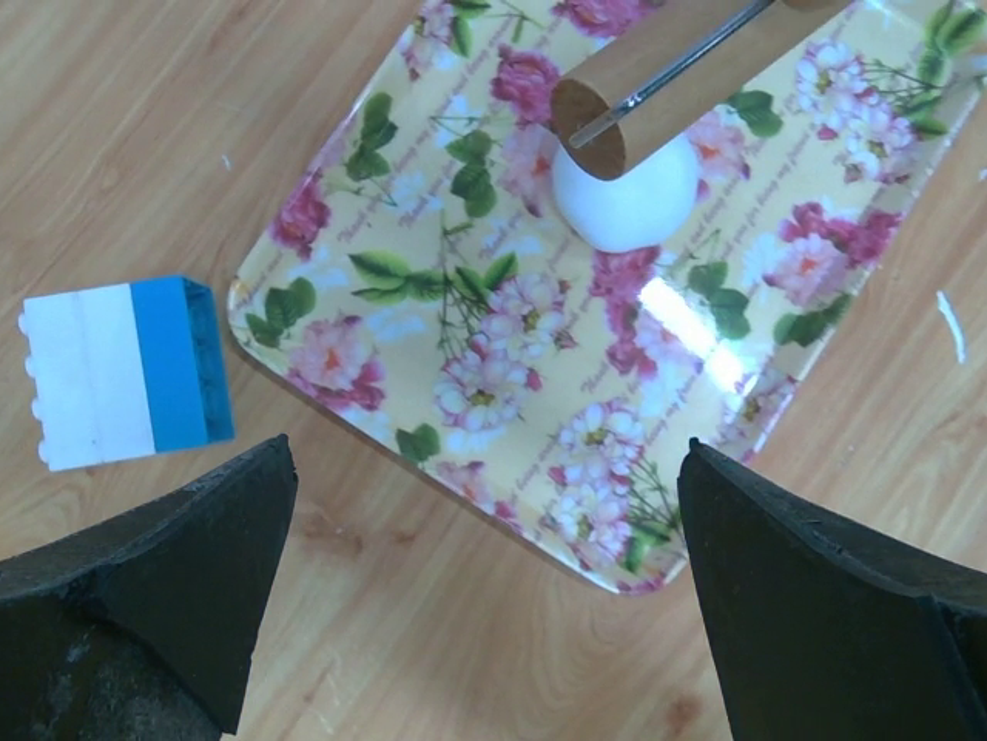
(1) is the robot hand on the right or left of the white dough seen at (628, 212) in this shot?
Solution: Left.
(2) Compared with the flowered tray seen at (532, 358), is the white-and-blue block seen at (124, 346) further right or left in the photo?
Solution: Left.
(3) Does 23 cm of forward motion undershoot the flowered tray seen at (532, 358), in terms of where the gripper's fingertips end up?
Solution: No.
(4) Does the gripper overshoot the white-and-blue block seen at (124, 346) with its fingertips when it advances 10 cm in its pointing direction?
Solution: Yes.
